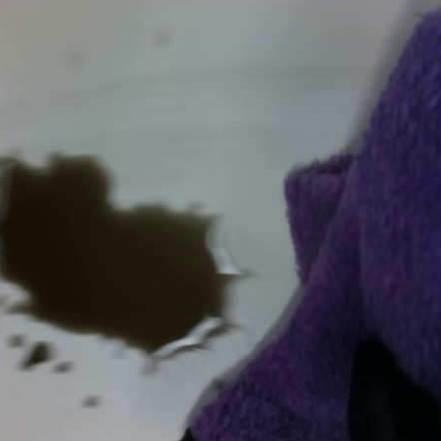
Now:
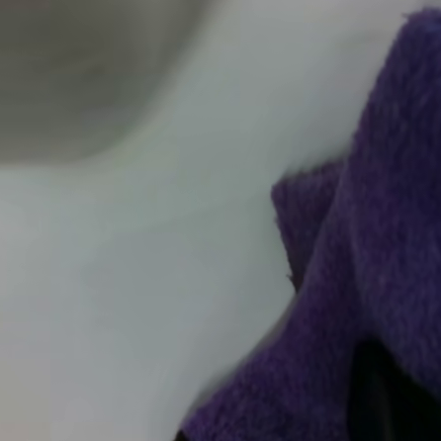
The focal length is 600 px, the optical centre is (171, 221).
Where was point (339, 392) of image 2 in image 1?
moved
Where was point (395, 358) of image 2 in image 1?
on the gripper
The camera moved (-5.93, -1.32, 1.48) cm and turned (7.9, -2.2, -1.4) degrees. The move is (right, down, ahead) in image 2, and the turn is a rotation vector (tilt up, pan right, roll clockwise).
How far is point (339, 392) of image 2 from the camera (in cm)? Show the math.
In image 1: it moved, so can't triangulate
Depth ≈ 12.6 cm
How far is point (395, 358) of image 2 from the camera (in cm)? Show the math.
In image 1: it moves with the camera, so can't triangulate
Depth ≈ 10.9 cm
